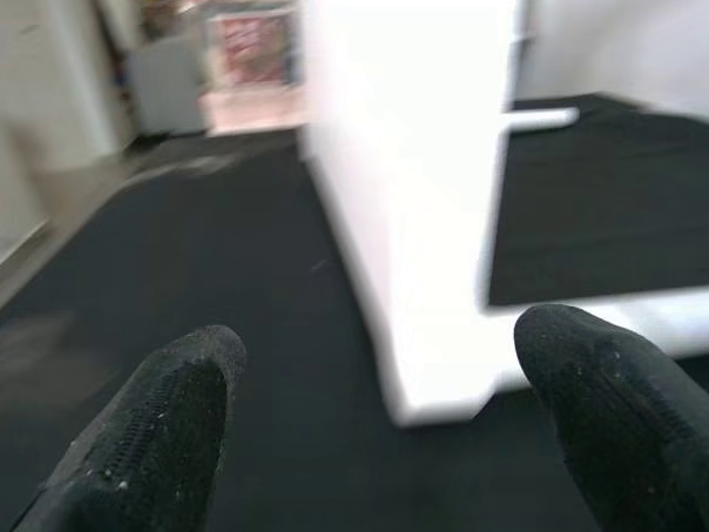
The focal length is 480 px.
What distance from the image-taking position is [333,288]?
347mm

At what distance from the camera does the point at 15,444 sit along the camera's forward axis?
0.741ft

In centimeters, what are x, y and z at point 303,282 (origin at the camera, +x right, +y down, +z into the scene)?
(-3.8, 1.2, 35.5)

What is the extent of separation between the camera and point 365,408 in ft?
0.790

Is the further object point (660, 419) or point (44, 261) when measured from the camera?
point (44, 261)

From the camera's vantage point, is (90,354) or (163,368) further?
(90,354)

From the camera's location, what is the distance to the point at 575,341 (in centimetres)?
8.2

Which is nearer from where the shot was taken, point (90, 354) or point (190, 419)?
point (190, 419)

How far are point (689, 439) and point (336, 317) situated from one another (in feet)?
0.858

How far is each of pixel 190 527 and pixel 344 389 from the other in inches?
7.32

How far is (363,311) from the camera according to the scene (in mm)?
321

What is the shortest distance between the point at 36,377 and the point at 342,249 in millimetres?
227

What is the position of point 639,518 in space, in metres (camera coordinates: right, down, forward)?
(0.040, 0.035, 0.066)

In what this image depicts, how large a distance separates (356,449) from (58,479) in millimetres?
175

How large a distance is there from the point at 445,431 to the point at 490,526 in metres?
0.048

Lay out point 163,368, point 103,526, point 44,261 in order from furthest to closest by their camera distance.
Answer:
point 44,261
point 163,368
point 103,526

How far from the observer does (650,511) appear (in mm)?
64

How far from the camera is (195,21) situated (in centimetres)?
128.0

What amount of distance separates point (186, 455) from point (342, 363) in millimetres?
204

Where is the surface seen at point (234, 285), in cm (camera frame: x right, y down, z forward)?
(-8.9, 1.5, 35.3)

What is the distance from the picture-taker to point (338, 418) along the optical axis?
23.5cm

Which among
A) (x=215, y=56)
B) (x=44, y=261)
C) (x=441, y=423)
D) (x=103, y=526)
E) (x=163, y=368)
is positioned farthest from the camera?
(x=215, y=56)

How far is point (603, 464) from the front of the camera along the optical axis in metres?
0.073
